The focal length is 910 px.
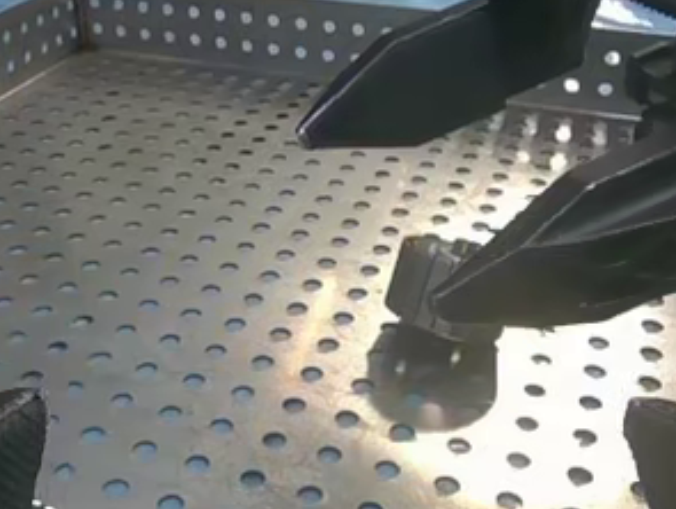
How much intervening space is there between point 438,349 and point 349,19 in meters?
0.235

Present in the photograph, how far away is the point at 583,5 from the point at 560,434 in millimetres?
102

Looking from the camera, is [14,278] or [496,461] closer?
[496,461]

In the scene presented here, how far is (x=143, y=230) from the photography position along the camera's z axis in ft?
1.006

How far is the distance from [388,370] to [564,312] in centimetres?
9.4

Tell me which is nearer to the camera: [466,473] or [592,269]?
[592,269]

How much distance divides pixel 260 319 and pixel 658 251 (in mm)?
137

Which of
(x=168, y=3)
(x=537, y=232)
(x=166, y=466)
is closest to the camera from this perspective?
(x=537, y=232)

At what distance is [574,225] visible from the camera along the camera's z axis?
14.8 centimetres

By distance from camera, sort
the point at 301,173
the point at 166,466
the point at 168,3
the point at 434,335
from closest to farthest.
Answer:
the point at 166,466 → the point at 434,335 → the point at 301,173 → the point at 168,3

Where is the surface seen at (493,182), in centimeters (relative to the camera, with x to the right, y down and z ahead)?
(5.8, -2.7, 35.2)

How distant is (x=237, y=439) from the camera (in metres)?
0.223

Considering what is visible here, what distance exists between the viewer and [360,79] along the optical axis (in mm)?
212

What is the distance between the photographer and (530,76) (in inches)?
8.70

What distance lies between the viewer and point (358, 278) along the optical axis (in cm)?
28.8

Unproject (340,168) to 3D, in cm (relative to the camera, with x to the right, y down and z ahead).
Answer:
(0.0, -3.3, 35.5)

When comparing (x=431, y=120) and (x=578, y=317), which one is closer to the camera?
(x=578, y=317)

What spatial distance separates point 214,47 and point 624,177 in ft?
1.133

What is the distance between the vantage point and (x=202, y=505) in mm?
204

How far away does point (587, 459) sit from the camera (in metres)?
0.222

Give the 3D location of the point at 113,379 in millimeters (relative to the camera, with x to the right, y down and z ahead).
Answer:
(-61, 34, 241)

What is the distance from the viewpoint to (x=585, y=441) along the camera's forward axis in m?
0.230

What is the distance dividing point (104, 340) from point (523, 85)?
0.133 meters
